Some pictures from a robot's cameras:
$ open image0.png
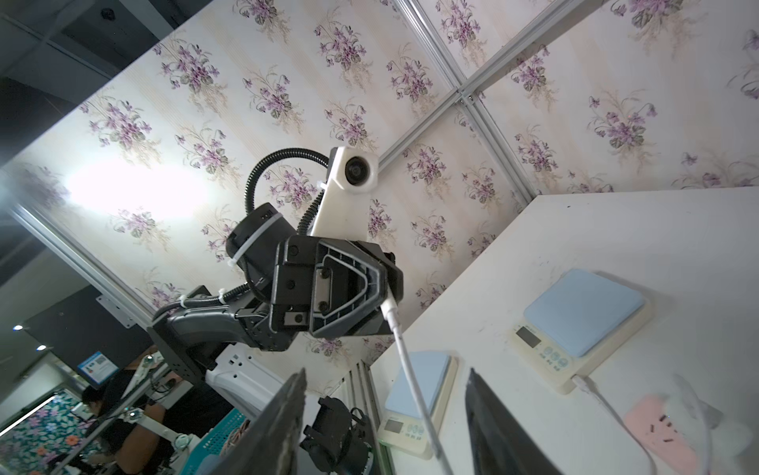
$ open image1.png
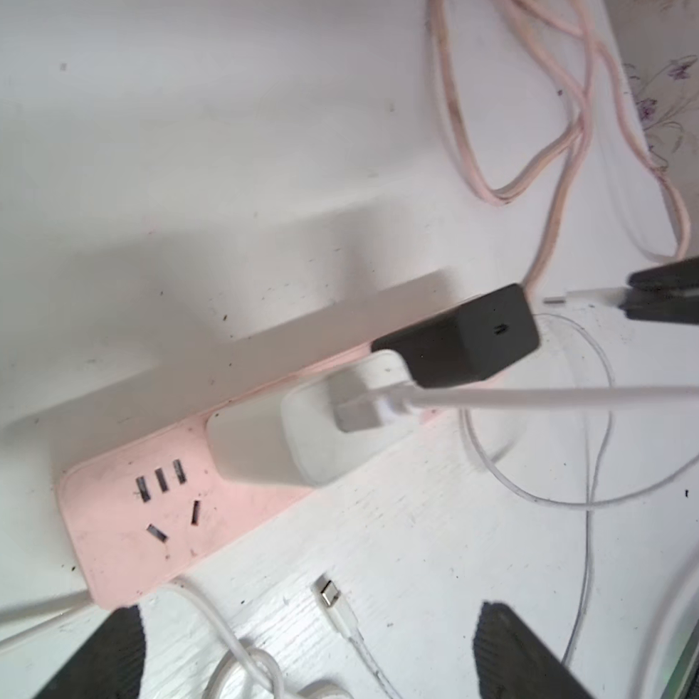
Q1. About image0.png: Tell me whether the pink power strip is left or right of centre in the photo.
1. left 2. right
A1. 2

